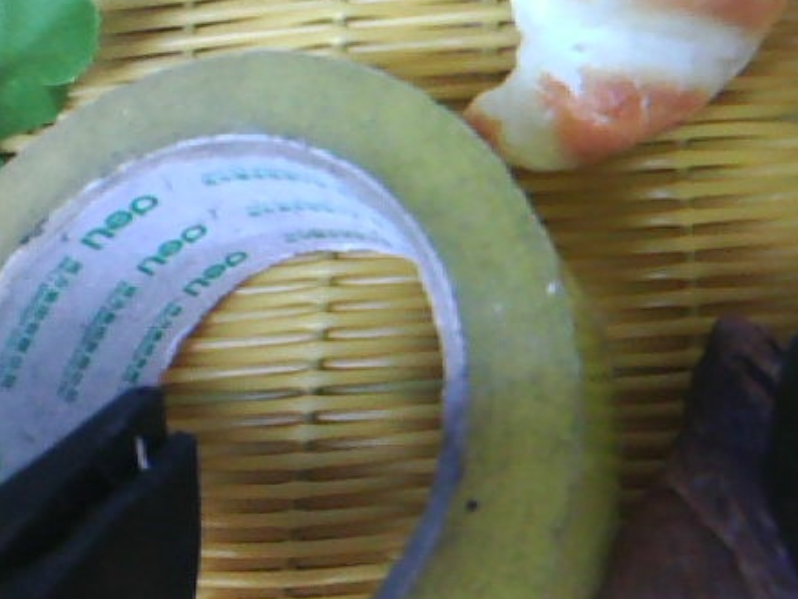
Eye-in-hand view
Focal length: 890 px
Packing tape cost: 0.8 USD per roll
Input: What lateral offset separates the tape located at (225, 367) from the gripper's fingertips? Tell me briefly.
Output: Approximately 0.052 metres to the left.
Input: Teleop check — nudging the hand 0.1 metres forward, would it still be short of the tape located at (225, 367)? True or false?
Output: false
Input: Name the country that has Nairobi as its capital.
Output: Nairobi is the capital of Kenya.
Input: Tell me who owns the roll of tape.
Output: Can't tell from the photo.
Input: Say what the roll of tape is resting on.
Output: The roll of tape is on a woven, straw-coloured surface.
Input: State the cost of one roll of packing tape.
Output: 0.8 USD
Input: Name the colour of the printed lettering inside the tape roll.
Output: Green.
